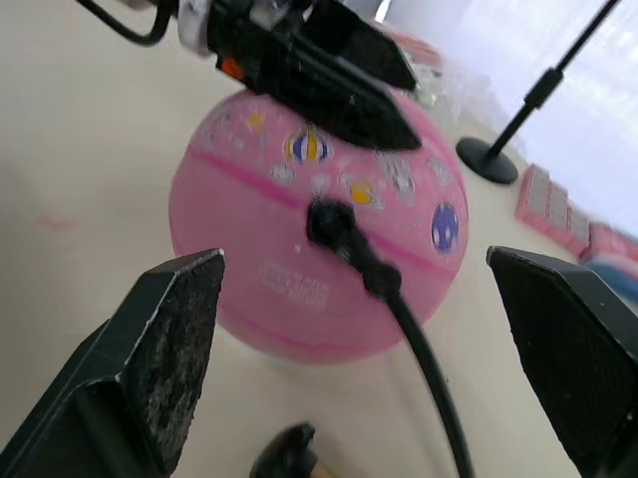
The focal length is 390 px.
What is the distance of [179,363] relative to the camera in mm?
72

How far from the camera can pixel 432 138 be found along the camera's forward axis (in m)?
0.220

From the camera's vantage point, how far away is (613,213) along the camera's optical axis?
618 millimetres

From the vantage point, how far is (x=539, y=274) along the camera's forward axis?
3.06 inches

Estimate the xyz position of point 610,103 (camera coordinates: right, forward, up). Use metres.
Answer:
(0.454, 0.602, 0.211)

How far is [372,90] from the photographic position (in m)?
0.190

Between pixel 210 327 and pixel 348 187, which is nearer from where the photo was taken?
pixel 210 327

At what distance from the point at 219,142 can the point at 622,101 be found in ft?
2.188

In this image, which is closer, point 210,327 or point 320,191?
point 210,327

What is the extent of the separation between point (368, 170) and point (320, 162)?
0.024 metres

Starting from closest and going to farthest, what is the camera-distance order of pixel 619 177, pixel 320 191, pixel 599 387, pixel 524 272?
pixel 599 387 → pixel 524 272 → pixel 320 191 → pixel 619 177

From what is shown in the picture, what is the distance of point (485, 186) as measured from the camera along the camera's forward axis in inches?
22.67

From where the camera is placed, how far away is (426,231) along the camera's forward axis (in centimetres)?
20.7

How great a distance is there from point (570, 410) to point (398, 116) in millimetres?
157

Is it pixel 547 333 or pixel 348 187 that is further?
pixel 348 187

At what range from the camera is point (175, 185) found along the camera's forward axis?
20.8cm

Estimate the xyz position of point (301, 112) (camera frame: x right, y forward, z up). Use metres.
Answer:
(-0.009, 0.196, 0.063)

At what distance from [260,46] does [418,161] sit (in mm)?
98

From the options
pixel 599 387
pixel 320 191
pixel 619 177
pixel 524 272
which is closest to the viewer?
pixel 599 387

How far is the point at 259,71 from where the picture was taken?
0.192 m

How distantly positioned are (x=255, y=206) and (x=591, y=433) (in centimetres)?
15.6

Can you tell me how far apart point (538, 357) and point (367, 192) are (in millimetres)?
124

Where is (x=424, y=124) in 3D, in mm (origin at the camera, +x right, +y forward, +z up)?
(60, 222, 64)
